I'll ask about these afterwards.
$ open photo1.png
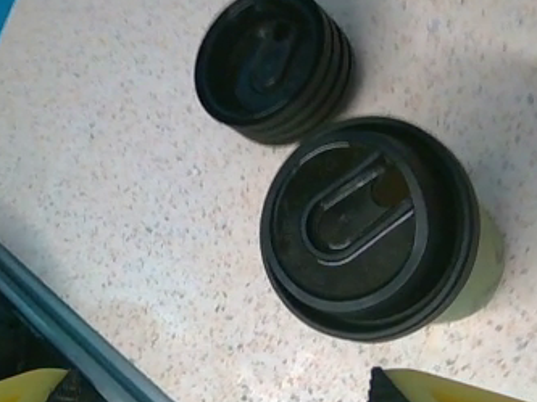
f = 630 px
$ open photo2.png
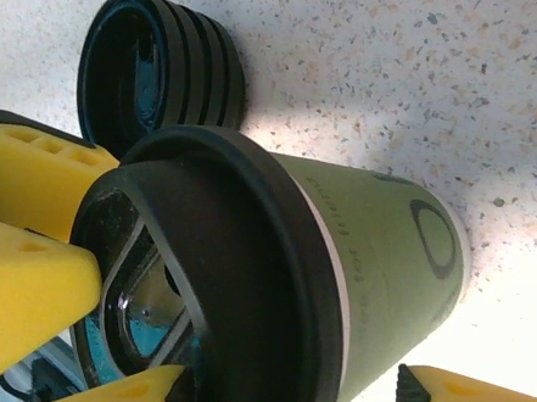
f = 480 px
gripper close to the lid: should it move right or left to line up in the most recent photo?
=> left
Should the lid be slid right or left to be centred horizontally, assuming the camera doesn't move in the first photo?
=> left
